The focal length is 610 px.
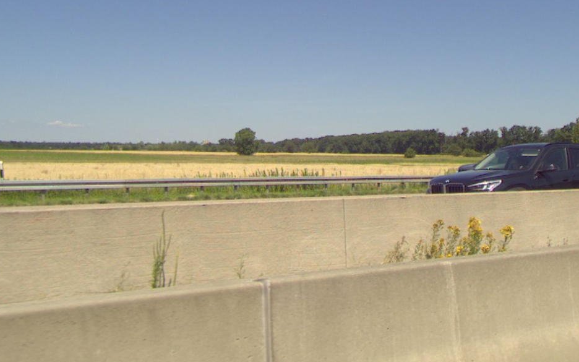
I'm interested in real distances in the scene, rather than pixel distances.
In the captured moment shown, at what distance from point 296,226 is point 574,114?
71.8 meters

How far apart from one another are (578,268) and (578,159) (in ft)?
34.4

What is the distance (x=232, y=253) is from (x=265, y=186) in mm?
18896

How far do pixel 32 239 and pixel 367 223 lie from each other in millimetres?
2873

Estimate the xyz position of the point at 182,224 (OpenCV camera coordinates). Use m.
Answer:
(-0.85, 0.33, 4.94)

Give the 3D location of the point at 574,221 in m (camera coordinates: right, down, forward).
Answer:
(3.43, 0.47, 7.18)

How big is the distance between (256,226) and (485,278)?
2227mm

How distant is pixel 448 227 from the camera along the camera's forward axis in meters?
5.97

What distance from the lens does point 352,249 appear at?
5.66 meters

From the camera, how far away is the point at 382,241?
583 cm

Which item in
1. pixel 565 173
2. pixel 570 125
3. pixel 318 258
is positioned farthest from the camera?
pixel 570 125

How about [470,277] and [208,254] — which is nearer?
[470,277]

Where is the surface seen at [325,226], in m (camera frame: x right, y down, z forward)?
(0.33, 0.38, 5.53)

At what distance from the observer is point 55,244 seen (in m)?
4.48

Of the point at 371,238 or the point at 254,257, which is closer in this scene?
the point at 254,257

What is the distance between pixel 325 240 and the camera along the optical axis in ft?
18.1

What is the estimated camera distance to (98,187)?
2440cm

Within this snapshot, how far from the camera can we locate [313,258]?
5.52m

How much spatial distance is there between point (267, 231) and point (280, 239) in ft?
0.51

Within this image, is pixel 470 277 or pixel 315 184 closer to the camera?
pixel 470 277

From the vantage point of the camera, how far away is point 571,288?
3876 mm

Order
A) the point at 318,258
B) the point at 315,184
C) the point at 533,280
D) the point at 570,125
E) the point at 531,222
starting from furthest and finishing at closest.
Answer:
the point at 570,125
the point at 315,184
the point at 531,222
the point at 318,258
the point at 533,280

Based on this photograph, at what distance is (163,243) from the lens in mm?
4761
